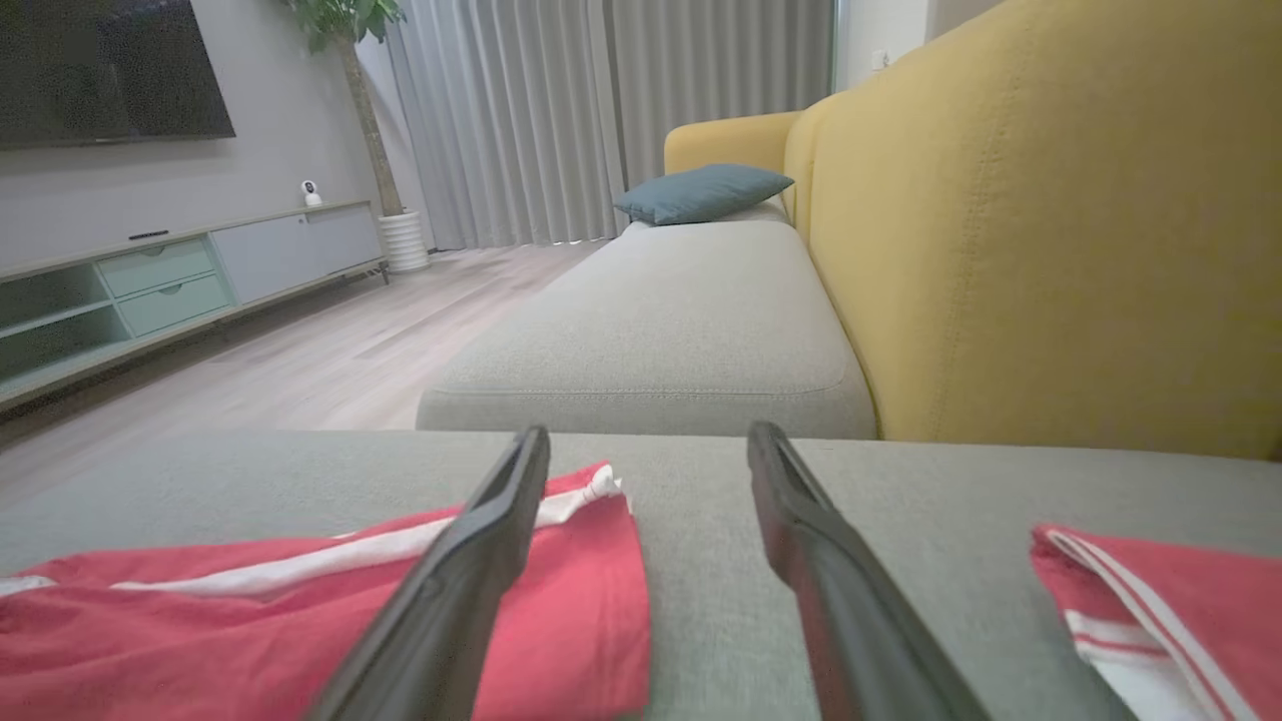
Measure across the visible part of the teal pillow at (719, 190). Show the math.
Real span ≈ 53.0 cm
Opposite edges: (625, 213), (782, 176)
Span in the image = √((782 - 625)² + (213 - 176)²) = 161 px
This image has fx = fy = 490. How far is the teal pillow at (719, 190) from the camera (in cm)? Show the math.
Distance from the camera = focal length × real span / span in the image = 490 × 53.0 / 161 = 161.3 cm
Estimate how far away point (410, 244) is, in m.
3.26
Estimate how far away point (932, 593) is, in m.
0.22
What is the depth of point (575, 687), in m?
0.17
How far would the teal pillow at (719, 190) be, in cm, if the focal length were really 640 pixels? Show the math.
Distance from the camera = focal length × real span / span in the image = 640 × 53.0 / 161 = 210.7 cm
